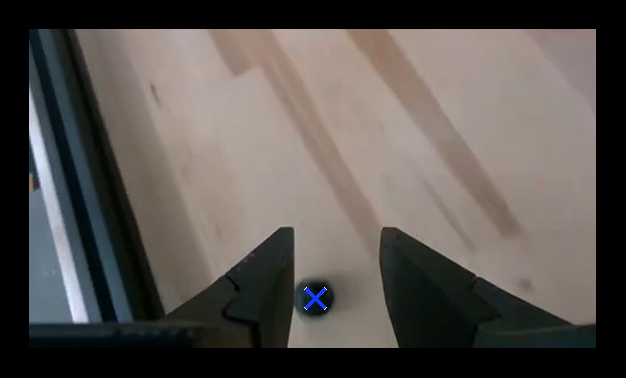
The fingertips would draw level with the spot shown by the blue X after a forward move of 0.018 m.
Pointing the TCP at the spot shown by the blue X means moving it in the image down.
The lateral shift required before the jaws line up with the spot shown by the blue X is 0.008 m to the left.
